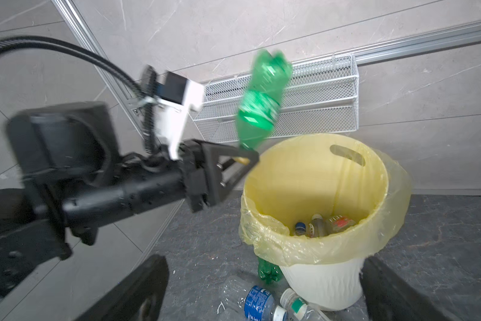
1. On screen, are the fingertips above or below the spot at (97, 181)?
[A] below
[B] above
[A] below
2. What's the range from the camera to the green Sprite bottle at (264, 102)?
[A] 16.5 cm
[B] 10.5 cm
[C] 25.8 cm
[C] 25.8 cm
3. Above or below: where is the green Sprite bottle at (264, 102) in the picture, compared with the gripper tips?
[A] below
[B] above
[B] above
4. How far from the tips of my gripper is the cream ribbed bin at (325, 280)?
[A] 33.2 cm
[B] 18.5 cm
[A] 33.2 cm
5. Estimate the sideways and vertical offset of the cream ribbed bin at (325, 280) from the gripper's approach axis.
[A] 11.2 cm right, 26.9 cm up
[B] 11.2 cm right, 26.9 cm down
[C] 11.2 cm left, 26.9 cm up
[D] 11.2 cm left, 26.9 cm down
[B] 11.2 cm right, 26.9 cm down
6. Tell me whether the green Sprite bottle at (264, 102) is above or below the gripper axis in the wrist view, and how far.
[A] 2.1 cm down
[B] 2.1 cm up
[B] 2.1 cm up
